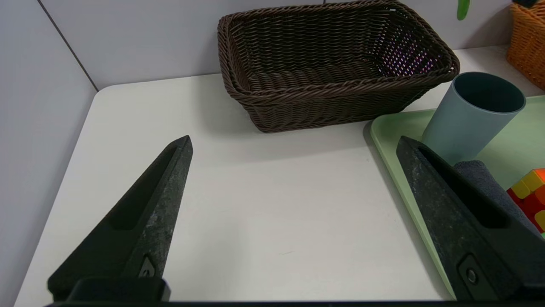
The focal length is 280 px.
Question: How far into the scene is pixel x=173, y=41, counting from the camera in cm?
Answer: 44.1cm.

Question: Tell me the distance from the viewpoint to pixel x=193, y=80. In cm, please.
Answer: 48.9cm.

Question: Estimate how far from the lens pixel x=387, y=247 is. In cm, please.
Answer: 29.8cm.

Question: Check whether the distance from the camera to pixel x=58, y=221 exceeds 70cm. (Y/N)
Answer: N.

